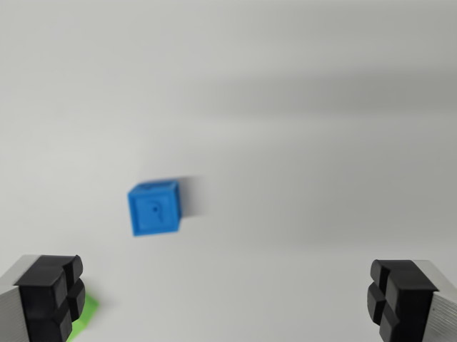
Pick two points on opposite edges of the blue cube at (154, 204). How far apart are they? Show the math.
Actual size ≈ 6.5 cm
Edges: (152, 182), (158, 233)
Size in pixels = √((158 - 152)² + (233 - 182)²) = 51 px
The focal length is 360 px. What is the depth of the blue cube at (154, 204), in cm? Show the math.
Depth = focal length × actual size / size in pixels = 360 × 6.5 / 51 = 45.9 cm
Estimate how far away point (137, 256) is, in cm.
48.0
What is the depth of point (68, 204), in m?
0.463
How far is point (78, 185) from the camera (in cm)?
45.9
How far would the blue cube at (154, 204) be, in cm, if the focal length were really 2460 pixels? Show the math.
Depth = focal length × actual size / size in pixels = 2460 × 6.5 / 51 = 313.5 cm
